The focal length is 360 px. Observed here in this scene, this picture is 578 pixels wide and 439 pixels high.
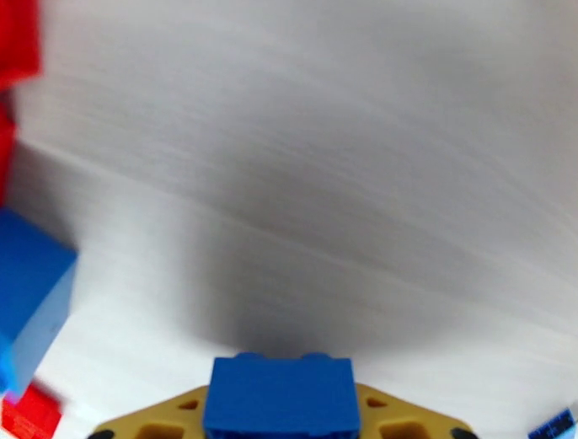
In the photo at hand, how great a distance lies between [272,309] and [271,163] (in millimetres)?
39

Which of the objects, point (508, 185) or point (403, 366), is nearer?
point (508, 185)

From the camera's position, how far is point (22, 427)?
0.12 m

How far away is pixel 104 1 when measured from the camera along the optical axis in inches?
2.17

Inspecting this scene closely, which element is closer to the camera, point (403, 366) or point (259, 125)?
point (259, 125)

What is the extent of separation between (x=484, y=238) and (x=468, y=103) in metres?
0.03

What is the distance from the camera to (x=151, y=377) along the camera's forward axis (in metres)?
0.11

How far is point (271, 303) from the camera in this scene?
0.09 m

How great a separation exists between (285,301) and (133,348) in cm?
5.5

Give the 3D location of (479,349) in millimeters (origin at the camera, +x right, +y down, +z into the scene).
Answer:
(63, 42, 98)

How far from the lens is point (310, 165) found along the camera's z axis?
72 millimetres

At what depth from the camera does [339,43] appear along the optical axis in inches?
2.37

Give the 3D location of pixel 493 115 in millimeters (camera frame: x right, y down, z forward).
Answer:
(44, -23, 65)

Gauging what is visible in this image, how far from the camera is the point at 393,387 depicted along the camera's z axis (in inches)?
4.20

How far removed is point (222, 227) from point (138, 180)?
22 millimetres

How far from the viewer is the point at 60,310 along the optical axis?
0.275 ft

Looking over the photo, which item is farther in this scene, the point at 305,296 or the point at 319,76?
the point at 305,296

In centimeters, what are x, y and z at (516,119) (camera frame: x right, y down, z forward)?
(5.1, -2.3, 6.4)

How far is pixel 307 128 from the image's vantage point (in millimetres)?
69

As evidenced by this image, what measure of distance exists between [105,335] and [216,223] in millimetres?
61

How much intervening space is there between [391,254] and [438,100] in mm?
37
